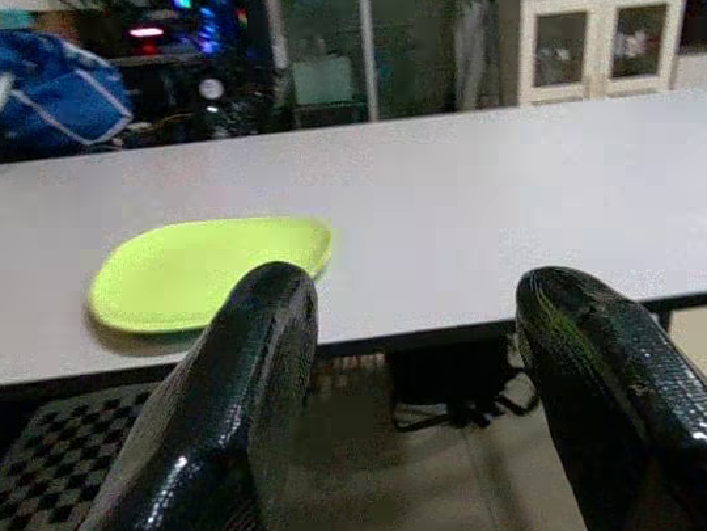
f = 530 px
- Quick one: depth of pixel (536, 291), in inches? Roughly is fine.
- about 4 in
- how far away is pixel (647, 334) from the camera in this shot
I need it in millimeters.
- about 70 mm
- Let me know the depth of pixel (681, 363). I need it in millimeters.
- about 65 mm
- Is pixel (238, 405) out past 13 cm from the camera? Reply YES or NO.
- NO
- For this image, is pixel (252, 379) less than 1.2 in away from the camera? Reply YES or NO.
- NO
